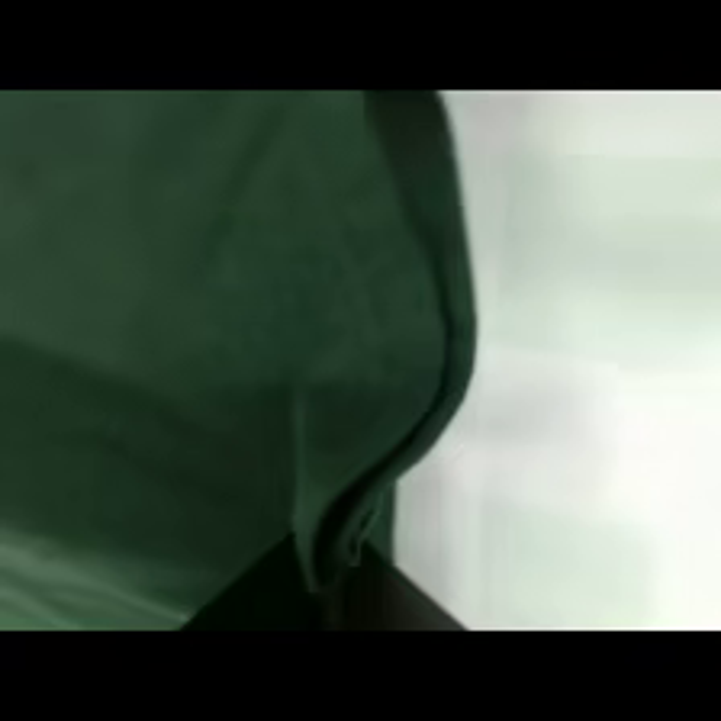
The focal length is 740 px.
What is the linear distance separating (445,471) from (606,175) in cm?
8.7

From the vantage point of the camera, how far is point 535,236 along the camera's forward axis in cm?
15.3

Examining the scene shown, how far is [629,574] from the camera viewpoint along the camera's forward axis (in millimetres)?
188

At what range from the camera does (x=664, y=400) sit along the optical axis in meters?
0.159

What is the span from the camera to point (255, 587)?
0.149 m

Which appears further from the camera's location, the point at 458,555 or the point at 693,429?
the point at 458,555

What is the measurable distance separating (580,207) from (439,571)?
117mm

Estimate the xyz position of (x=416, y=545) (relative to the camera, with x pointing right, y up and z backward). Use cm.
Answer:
(3.1, -4.3, -21.8)

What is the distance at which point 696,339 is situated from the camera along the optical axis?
0.490ft

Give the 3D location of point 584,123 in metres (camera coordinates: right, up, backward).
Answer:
(0.050, 0.051, -0.137)

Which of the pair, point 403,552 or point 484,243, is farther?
point 403,552

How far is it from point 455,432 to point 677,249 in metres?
0.069

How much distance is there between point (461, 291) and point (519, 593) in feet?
0.307

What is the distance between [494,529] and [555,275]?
0.076 metres

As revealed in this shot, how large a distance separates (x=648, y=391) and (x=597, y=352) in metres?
0.014

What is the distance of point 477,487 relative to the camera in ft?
0.640

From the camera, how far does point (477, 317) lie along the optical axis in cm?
16.8

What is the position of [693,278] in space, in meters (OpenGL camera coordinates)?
(0.074, 0.024, -0.143)

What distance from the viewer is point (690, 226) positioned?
0.139 m

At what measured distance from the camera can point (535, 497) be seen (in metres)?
0.188

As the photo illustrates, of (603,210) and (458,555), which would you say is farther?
(458,555)
